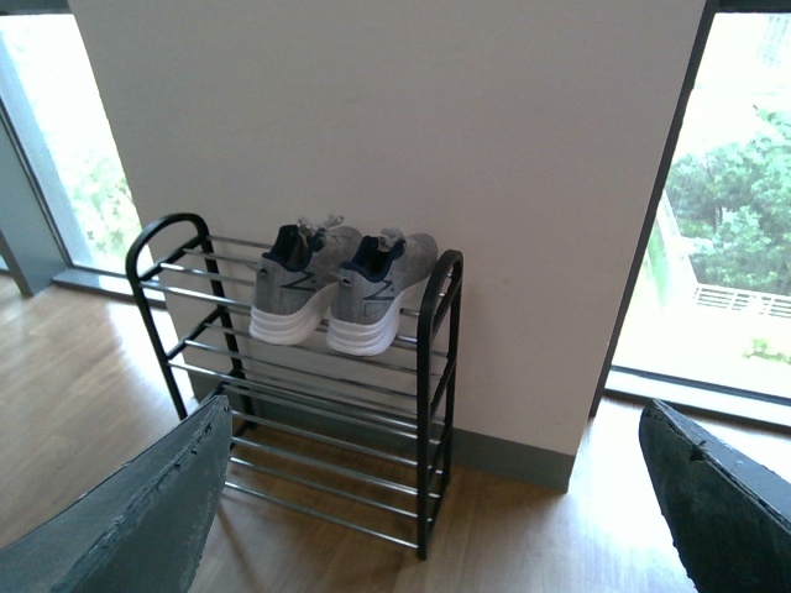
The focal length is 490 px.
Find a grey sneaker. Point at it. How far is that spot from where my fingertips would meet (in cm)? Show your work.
Where the fingertips would meet: pixel (433, 412), depth ≈ 10.0 cm
Grey sneaker: pixel (391, 264), depth ≈ 56.5 cm
Ahead = object depth - fingertip depth = 56.5 - 10.0 = 46.5 cm
Right of the fingertips ≈ -1.3 cm
Down from the fingertips ≈ -6.5 cm
Distance = √(ahead² + right² + down²) = √(46.5² + (-1.3)² + (-6.5)²) = 47.0 cm
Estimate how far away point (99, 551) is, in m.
0.061
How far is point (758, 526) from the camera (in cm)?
7.1
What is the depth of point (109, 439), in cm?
109.9
